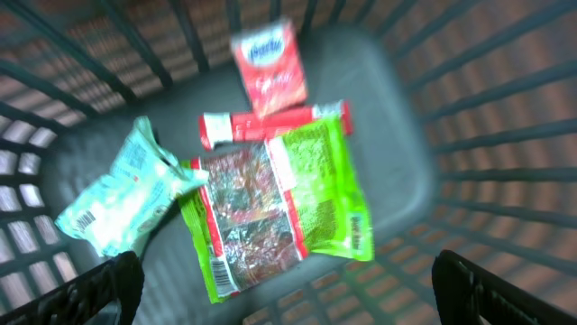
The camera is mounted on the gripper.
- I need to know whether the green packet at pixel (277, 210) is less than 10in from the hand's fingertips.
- Yes.
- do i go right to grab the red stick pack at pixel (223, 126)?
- No.
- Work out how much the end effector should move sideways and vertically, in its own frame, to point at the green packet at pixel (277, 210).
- Left: 10mm; down: 84mm.
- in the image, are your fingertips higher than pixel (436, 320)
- Yes.
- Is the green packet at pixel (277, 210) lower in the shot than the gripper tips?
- No.
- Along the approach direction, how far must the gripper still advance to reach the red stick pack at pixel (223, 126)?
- Roughly 195mm.
